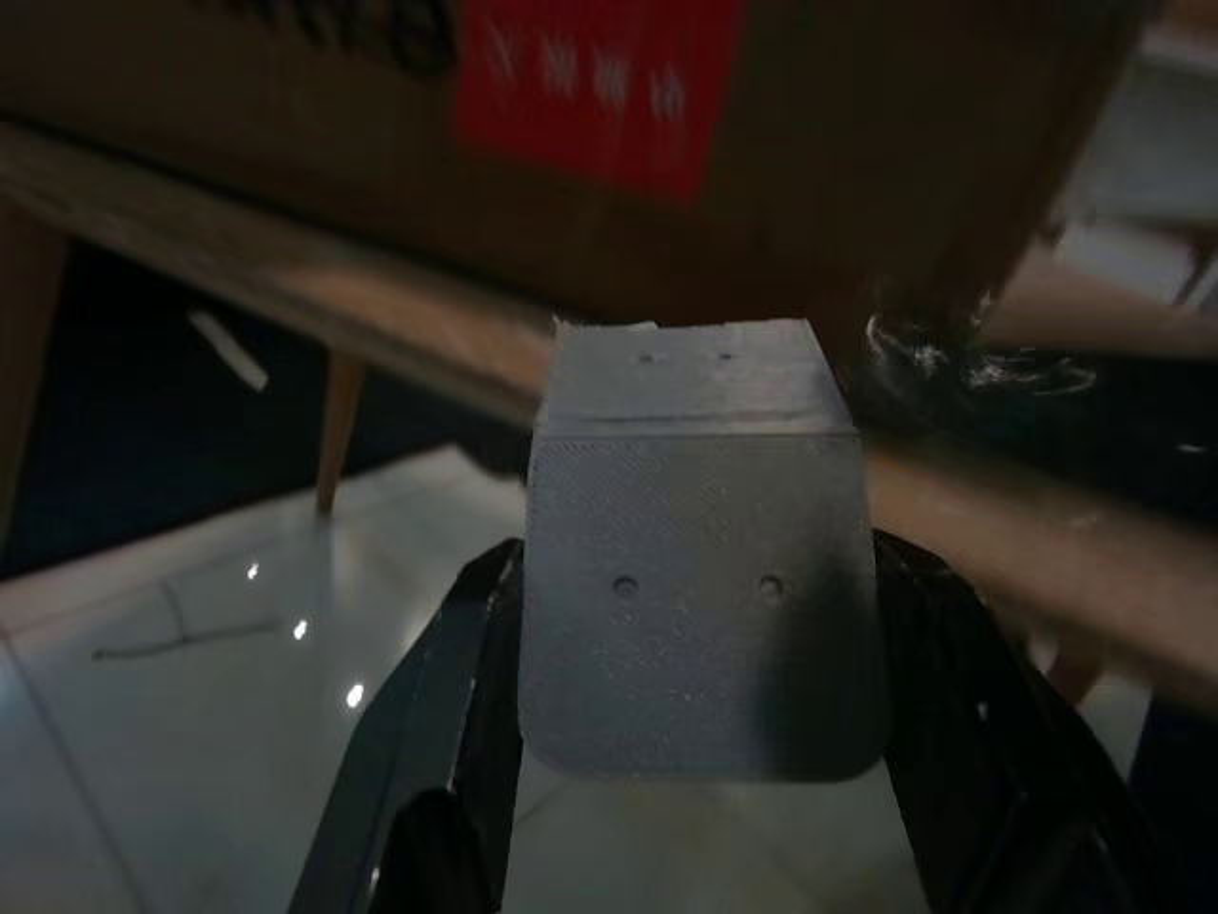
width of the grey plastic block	1.6 in
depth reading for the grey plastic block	3.6 in
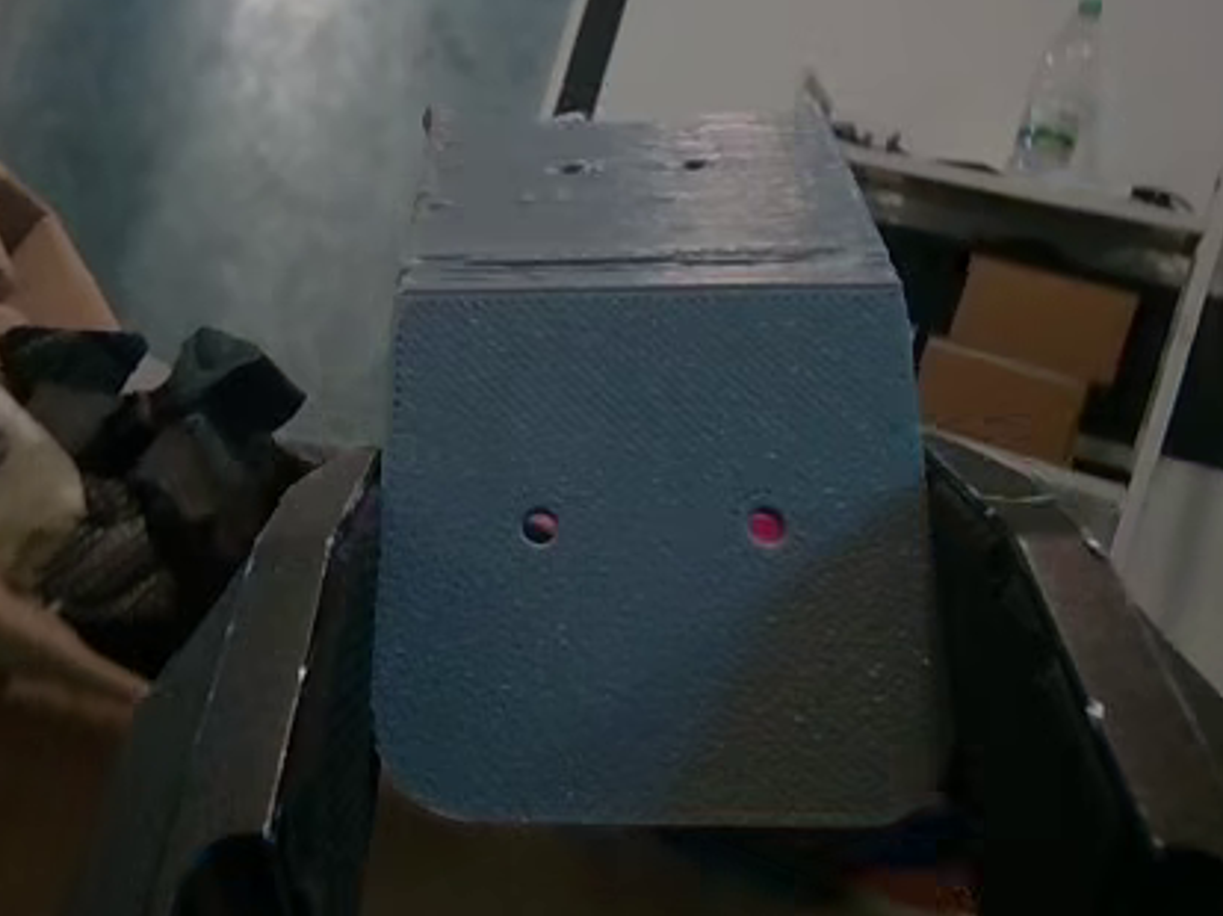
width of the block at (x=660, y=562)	1.7 in
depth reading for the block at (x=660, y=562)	3.7 in
